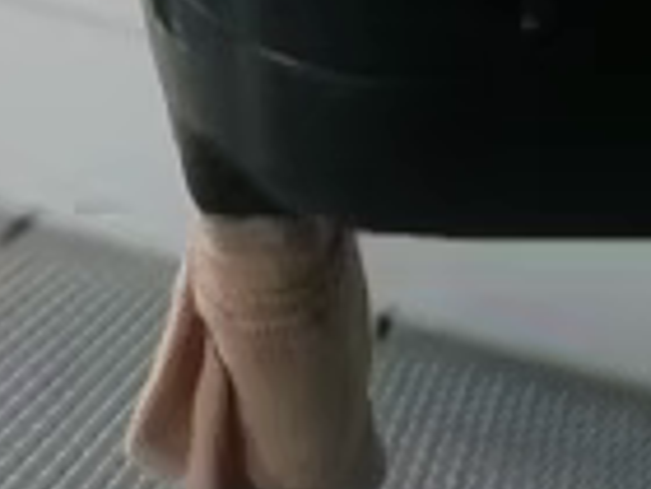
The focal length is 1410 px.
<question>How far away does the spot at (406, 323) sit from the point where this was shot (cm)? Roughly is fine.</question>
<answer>Looks like 92 cm.</answer>
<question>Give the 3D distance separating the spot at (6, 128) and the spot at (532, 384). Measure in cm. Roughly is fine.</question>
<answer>Just about 73 cm.</answer>
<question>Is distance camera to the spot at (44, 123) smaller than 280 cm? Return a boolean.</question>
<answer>true</answer>
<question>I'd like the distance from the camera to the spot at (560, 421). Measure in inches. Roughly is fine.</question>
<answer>32 in, roughly.</answer>
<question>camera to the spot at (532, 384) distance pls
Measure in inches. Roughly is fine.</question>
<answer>Close to 34 in.</answer>
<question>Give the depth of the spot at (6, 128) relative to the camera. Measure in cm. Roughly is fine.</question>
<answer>142 cm or so.</answer>
